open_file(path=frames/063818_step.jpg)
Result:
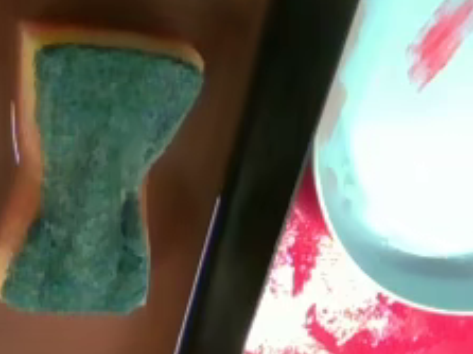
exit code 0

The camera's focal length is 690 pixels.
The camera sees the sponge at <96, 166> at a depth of 21.0 cm.
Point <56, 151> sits 20.4 cm from the camera.
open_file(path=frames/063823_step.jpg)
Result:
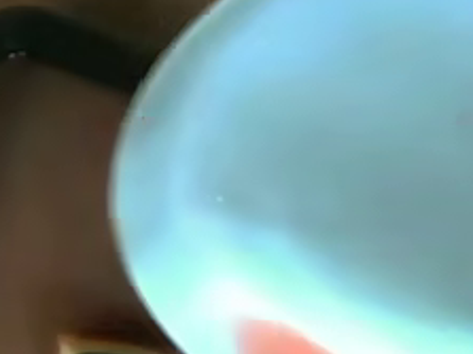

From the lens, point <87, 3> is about 28.1 cm away.
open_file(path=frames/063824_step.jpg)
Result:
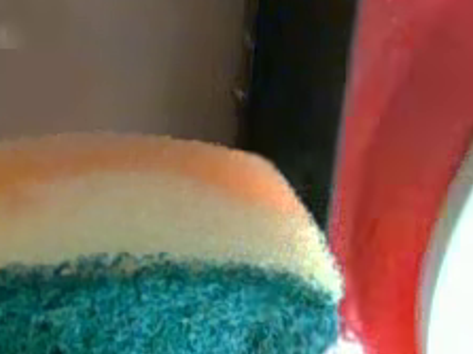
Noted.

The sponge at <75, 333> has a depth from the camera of 6.7 cm.
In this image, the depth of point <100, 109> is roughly 17.3 cm.
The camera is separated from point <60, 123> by 17.1 cm.
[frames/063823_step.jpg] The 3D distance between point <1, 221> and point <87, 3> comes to 9.6 cm.
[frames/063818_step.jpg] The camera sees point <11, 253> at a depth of 21.4 cm.
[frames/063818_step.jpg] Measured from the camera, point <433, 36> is 26.4 cm away.
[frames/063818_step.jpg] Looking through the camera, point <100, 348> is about 26.7 cm away.
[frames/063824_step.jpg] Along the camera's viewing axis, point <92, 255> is 6.7 cm out.
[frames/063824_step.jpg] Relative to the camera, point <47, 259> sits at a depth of 6.6 cm.
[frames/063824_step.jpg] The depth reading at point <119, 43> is 17.1 cm.
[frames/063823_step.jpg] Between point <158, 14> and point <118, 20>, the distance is 1.7 cm.
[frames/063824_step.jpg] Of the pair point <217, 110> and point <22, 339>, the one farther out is point <217, 110>.
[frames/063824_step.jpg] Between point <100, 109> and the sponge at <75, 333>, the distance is 11.3 cm.
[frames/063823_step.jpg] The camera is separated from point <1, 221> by 26.1 cm.
